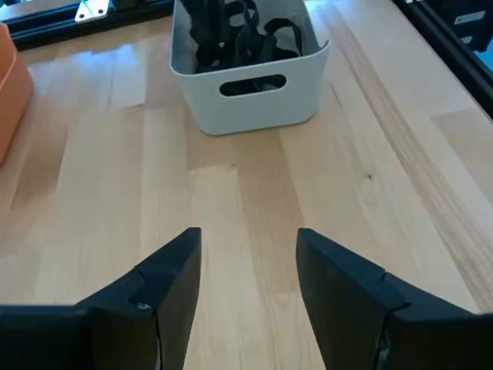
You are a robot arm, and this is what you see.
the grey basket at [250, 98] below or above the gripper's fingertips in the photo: above
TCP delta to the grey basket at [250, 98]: right 0.7 inches, up 1.2 inches, forward 8.3 inches
